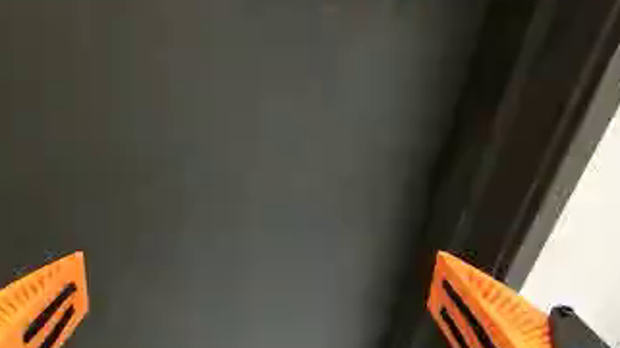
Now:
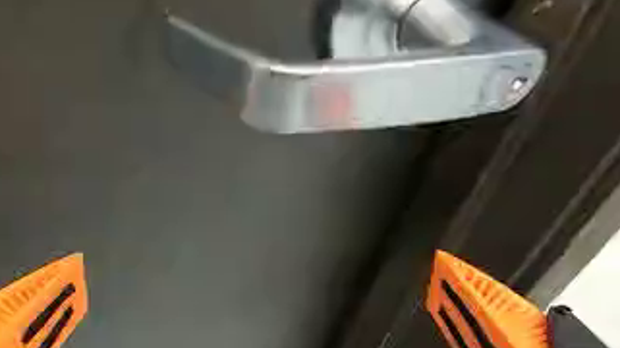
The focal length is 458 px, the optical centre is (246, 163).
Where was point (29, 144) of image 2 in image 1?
[214, 37]
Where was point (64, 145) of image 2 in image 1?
[234, 38]
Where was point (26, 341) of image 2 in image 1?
on the gripper
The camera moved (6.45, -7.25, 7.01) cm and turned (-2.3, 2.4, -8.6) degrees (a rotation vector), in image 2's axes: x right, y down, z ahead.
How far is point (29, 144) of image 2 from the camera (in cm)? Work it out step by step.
Same point in image 1: (214, 37)
Lens distortion: small
Corrected for the turn = (214, 37) rotated by (2.3, -2.4, 8.6) degrees = (215, 12)
Shift in x = 215 - 29 = 186 px
Pixels from centre = 215 - 246 = -31 px
Depth = (focal length * move right - pixels from centre * move ahead) / shift = (458 * 6.45 - (-31) * 7.01) / 186 = (2954.1 - (-217.31)) / 186 = 3171.41 / 186 = 17.1 cm
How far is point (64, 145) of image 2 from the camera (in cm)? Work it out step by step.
Same point in image 1: (234, 38)
Lens distortion: small
Corrected for the turn = (234, 38) rotated by (2.3, -2.4, 8.6) degrees = (235, 16)
Shift in x = 235 - 64 = 171 px
Pixels from centre = 235 - 246 = -11 px
Depth = (focal length * move right - pixels from centre * move ahead) / shift = (458 * 6.45 - (-11) * 7.01) / 171 = (2954.1 - (-77.11)) / 171 = 3031.21 / 171 = 17.7 cm
